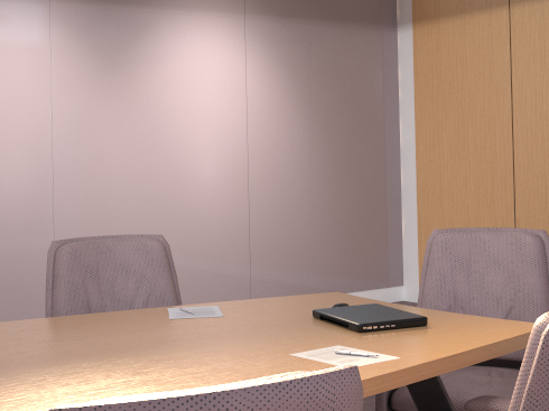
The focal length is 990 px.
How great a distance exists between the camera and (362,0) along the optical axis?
26.9 feet

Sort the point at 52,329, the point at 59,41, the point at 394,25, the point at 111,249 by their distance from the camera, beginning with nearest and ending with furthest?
the point at 52,329 < the point at 111,249 < the point at 59,41 < the point at 394,25

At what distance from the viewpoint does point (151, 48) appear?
23.3ft

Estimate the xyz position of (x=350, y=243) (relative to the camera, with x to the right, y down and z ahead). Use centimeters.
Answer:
(62, 31, 817)

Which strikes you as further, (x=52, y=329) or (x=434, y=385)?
(x=52, y=329)

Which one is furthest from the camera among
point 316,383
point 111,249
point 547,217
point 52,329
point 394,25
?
point 394,25

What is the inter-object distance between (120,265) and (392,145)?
4.82m

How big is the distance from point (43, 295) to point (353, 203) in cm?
271

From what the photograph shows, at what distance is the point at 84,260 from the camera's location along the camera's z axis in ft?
12.7

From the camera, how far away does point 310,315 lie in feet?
10.3

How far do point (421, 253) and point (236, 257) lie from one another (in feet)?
5.53

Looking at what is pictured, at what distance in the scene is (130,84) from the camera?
7012mm

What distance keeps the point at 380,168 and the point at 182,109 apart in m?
1.95

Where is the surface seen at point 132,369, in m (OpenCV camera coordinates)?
(-0.34, 0.39, 2.42)

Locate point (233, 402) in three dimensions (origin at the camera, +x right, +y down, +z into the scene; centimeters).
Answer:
(-5, 25, 129)

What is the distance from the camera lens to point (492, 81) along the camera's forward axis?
24.7 ft

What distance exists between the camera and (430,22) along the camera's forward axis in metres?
8.07

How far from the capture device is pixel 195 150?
732cm

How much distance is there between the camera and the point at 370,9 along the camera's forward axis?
824 centimetres

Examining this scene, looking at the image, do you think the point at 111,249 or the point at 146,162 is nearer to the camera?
the point at 111,249

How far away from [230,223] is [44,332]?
14.9ft

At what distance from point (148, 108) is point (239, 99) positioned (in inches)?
30.3

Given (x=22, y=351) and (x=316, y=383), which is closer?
(x=316, y=383)
